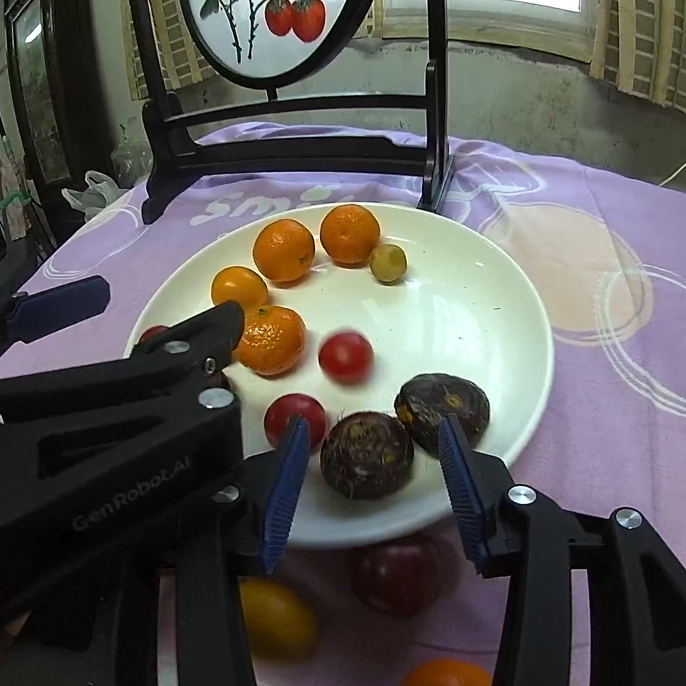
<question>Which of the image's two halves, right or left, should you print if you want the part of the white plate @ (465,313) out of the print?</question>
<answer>Left</answer>
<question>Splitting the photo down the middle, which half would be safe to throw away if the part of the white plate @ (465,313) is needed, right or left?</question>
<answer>Left</answer>
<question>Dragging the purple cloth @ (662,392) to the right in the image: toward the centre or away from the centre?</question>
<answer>Away from the centre</answer>
